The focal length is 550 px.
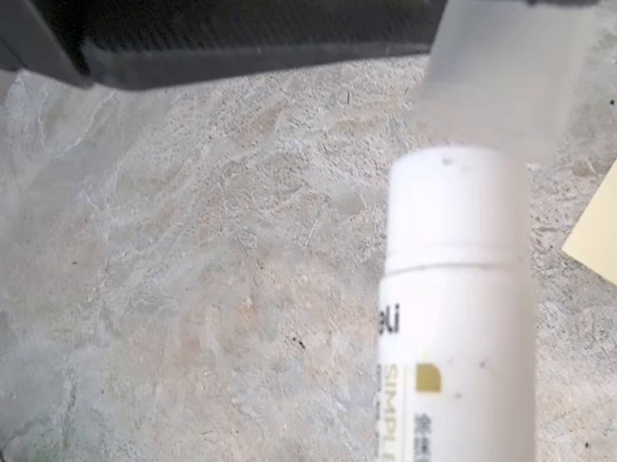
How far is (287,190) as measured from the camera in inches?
11.66

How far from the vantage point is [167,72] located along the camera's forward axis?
0.340ft

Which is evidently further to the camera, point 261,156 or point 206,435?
point 261,156

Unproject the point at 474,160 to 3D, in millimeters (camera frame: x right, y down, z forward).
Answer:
(25, -10, 80)

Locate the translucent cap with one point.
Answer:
(501, 75)

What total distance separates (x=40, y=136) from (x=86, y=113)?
5.2cm

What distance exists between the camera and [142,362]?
33.5cm

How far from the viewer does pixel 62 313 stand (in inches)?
15.50

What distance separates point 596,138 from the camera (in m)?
0.198

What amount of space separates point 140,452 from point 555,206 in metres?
0.251

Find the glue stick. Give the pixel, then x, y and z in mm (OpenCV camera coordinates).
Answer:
(458, 357), at (21, 16, 72)

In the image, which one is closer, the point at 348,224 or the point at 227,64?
the point at 227,64

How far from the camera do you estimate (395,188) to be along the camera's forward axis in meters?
0.087

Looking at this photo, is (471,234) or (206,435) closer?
(471,234)

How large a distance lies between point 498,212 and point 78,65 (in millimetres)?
70

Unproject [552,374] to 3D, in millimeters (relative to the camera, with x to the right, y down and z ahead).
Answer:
(91, 51, 188)

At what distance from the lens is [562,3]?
0.081 metres

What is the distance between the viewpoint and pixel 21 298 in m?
0.427

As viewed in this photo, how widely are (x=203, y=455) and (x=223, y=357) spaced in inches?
1.82
